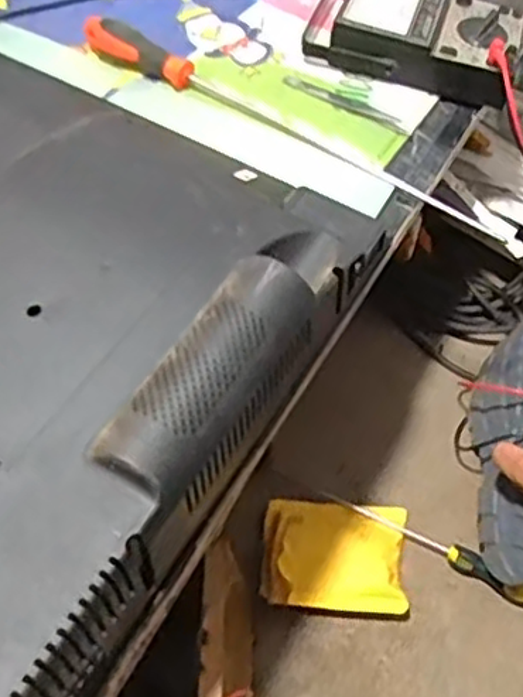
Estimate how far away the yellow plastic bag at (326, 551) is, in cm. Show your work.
Opposite edges: (262, 558), (401, 558)
Actual size ≈ 12.3 cm
Size in the image = 401 − 262 = 139 px
Focal length ≈ 820 px
Depth = focal length × actual size ÷ size in the image = 820 × 12.3 ÷ 139 = 72.6 cm
